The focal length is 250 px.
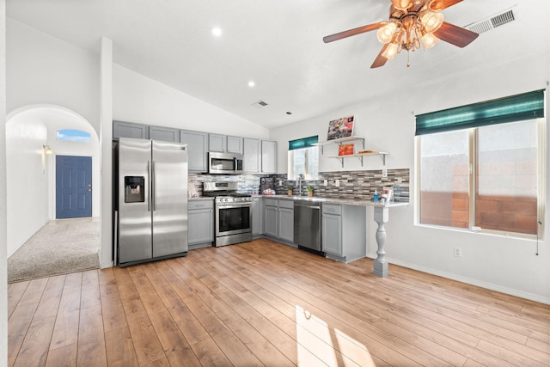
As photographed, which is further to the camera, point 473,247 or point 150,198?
point 150,198

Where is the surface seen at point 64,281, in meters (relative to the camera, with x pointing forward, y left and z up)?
(3.11, 2.59, -1.21)

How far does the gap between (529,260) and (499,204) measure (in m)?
0.63

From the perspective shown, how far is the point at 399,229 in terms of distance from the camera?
12.1 ft

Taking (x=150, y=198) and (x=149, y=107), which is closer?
(x=150, y=198)

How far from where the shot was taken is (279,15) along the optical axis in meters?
2.62

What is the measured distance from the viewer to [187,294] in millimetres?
2752

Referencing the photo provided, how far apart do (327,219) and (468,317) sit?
6.58ft

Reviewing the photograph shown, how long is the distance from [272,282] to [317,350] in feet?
4.15

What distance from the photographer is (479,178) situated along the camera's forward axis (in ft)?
10.1

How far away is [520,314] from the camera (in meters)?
2.34

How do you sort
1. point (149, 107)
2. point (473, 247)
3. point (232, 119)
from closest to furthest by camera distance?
point (473, 247) < point (149, 107) < point (232, 119)

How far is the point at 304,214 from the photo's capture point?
14.3ft

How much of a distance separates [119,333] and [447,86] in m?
4.39

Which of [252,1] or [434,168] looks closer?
[252,1]

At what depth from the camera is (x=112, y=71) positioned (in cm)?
408

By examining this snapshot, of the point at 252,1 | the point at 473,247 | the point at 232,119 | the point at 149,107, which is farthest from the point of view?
the point at 232,119

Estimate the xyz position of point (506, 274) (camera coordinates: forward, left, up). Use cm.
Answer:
(276, -253, -99)

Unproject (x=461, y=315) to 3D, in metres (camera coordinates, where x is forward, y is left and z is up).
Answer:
(2.33, -1.72, -1.21)

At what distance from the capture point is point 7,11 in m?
3.44

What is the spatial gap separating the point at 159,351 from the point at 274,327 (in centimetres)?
89

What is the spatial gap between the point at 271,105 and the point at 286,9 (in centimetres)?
233

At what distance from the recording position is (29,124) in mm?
5430
